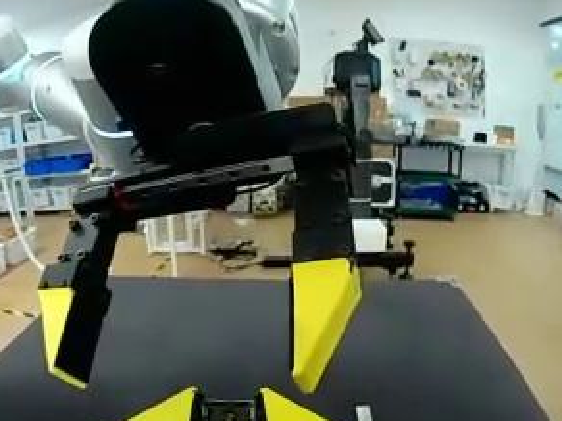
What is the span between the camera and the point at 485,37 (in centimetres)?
364.6

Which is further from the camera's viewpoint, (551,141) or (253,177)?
(551,141)

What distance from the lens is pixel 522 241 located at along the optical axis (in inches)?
115.86

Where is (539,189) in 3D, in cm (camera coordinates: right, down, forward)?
(290.5, -29.6, 388.4)

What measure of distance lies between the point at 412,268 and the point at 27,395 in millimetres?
2434

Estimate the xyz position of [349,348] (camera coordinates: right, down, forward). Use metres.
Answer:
(0.088, 0.171, 0.483)

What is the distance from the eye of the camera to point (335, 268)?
12.5 cm

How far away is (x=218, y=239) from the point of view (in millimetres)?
3168

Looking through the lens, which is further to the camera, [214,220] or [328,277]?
[214,220]

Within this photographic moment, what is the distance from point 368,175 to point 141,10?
2.474m

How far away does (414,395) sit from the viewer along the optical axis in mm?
389

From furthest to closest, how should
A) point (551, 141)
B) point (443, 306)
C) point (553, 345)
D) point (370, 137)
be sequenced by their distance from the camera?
point (551, 141) > point (370, 137) > point (553, 345) > point (443, 306)

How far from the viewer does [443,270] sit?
2.479 meters

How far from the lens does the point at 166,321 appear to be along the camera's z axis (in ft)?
1.792

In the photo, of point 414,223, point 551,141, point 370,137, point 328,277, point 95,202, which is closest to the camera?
point 328,277

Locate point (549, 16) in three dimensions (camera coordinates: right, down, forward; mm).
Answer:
(2993, -2191, 3381)

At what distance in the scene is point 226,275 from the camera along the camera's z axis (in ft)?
8.330

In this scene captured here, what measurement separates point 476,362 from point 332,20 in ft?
12.964

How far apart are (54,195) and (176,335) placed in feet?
14.138

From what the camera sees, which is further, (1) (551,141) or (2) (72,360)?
(1) (551,141)

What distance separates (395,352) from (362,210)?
2.168 m

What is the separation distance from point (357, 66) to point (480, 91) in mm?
2227

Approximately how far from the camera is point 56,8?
3557 mm
